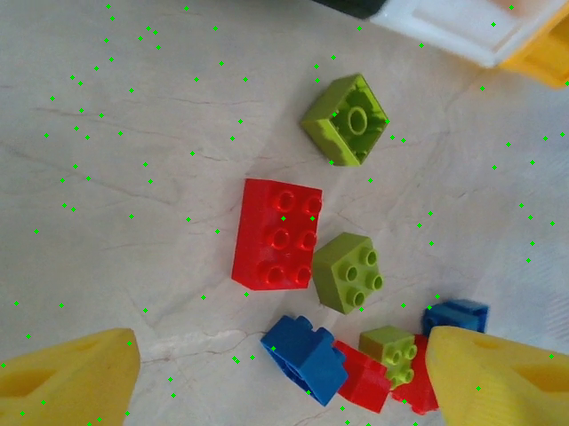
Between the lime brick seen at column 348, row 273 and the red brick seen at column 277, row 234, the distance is 0.053 meters.
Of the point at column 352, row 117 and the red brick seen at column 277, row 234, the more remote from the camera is the point at column 352, row 117.
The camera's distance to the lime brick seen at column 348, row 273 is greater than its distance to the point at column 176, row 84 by 0.044 meters.
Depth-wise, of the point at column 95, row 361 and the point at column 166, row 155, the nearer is the point at column 95, row 361.
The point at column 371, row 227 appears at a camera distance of 0.217 meters.
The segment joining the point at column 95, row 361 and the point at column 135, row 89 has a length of 0.098 meters.
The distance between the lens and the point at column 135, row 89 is 0.130 meters.
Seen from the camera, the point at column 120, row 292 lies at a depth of 0.135 meters.
